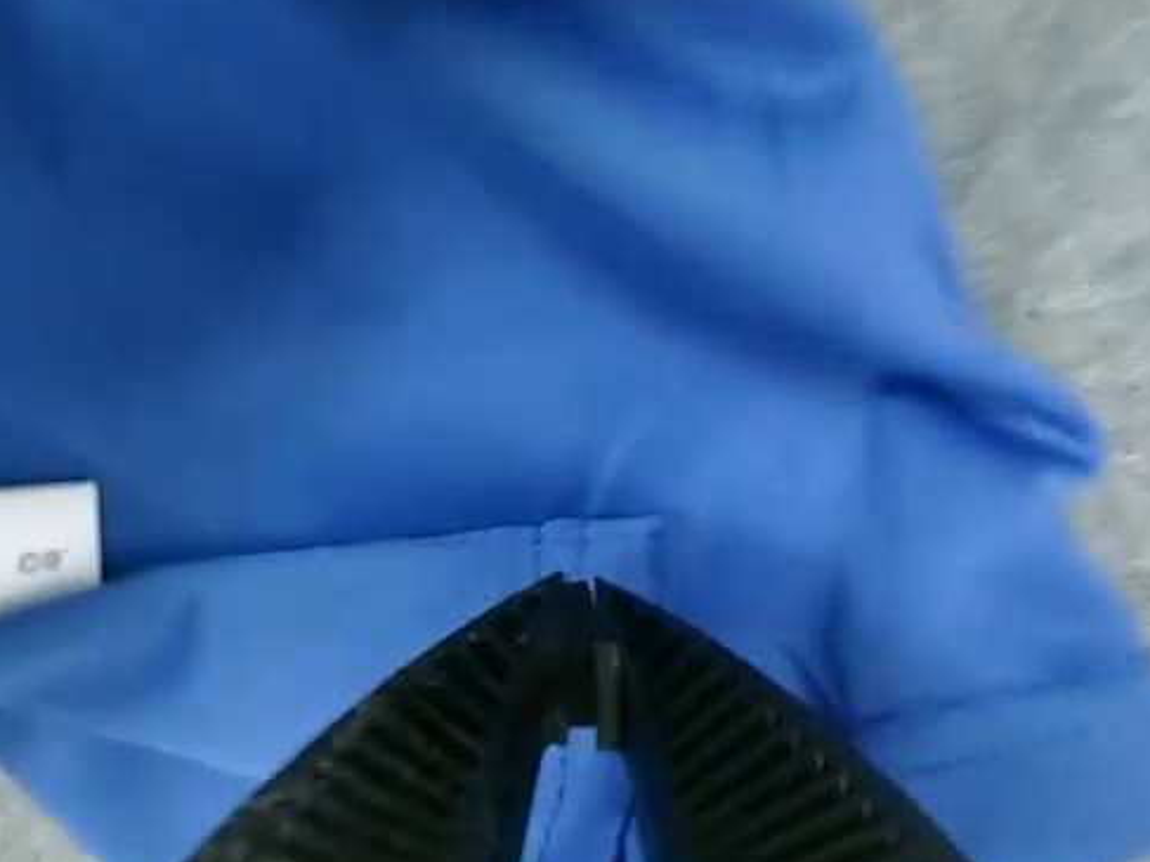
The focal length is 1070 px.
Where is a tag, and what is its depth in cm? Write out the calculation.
Position in the image: (29, 546)
Opposite edges: (27, 487), (36, 602)
Apparent span = sqrt((36 - 27)**2 + (602 - 487)**2) = 115 px
True span ~ 1.7 cm
Depth = focal length * true span / apparent span = 1070 * 1.7 / 115 = 15.8 cm
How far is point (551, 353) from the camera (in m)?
0.143
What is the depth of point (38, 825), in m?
0.186
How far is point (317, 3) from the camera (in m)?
0.127
